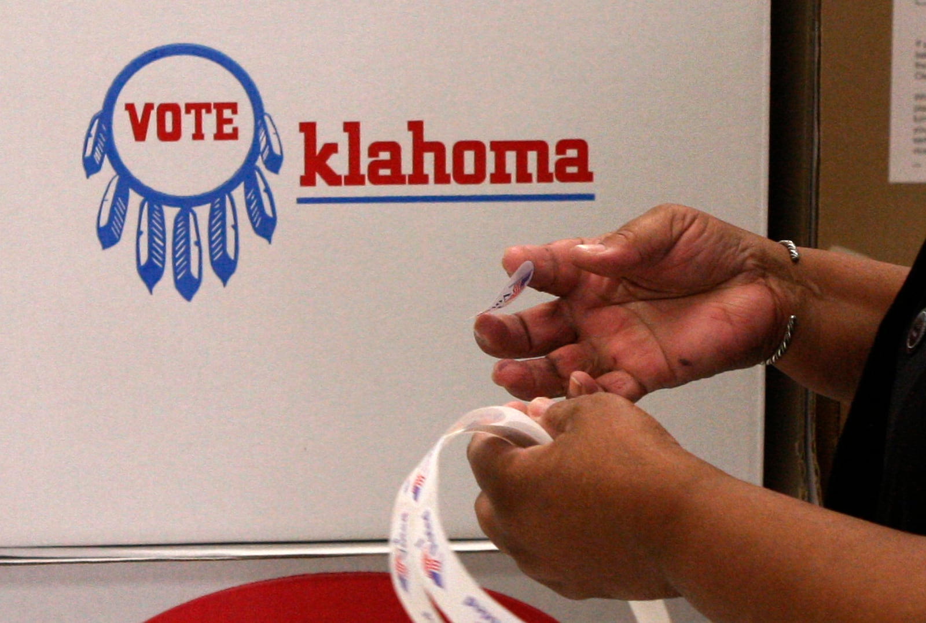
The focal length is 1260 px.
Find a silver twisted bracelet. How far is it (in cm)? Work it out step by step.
Position in the image: (790, 318)
Edges: (776, 362), (793, 242)
Apparent size = sqrt((793 - 776)^2 + (362 - 242)^2) = 121 px
Actual size: about 6.2 cm
Depth = focal length * actual size / apparent size = 1260 * 6.2 / 121 = 64.6 cm
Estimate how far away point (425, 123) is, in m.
0.695
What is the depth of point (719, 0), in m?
0.689
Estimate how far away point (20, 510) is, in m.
0.711
